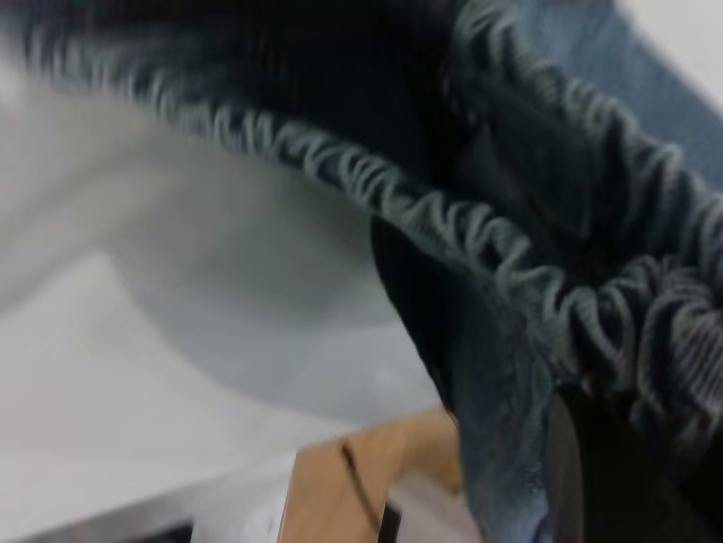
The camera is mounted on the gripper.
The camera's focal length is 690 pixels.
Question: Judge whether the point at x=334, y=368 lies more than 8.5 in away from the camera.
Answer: Yep.

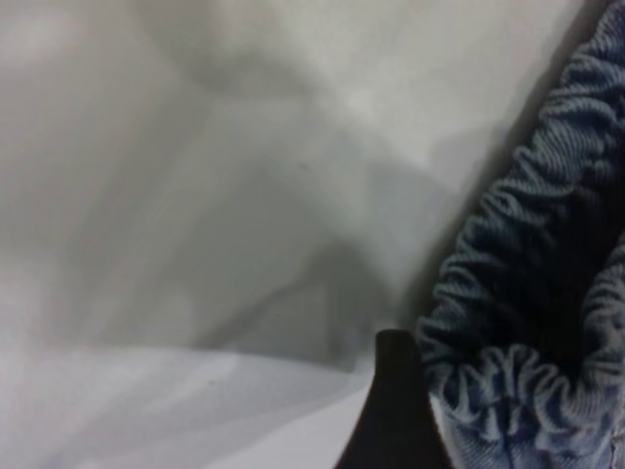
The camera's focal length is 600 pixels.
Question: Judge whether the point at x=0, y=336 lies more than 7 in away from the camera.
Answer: Nope.

